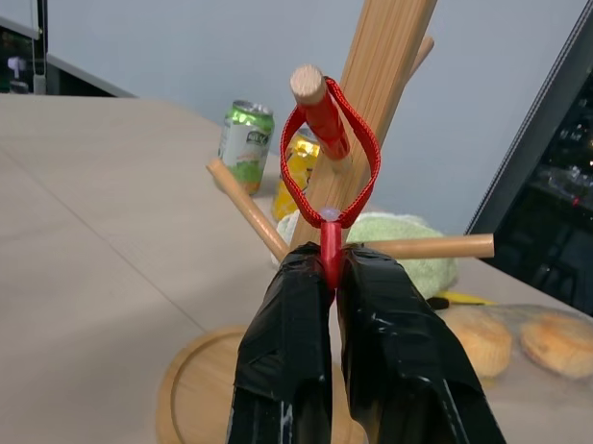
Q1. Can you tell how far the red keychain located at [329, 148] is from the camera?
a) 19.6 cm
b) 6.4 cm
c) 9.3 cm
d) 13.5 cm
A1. d

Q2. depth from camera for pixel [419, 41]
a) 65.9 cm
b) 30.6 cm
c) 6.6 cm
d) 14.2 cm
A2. d

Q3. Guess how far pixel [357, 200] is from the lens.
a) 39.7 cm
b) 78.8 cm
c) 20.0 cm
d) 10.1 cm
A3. d

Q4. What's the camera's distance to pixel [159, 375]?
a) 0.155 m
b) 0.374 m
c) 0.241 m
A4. c

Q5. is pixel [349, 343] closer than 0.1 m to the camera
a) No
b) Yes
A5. b

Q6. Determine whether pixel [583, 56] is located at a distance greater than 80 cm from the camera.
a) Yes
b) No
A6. b

